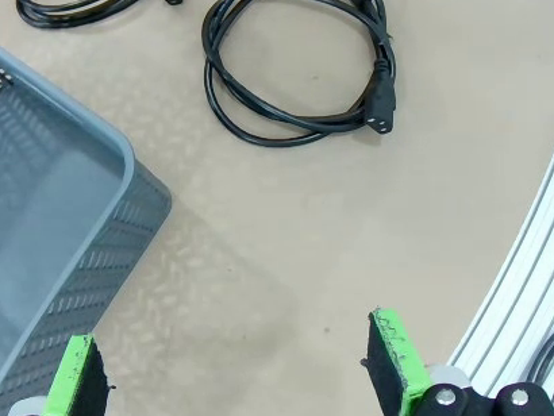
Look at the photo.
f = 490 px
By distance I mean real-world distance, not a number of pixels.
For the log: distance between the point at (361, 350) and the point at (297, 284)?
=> 2.8 in
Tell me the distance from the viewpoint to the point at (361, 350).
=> 14.1 in
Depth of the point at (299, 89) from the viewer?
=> 15.1 in
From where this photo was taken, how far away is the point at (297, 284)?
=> 14.4 in
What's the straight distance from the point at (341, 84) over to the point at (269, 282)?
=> 6.5 in
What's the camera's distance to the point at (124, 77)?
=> 15.4 in
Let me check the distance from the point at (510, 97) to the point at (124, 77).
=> 12.9 in
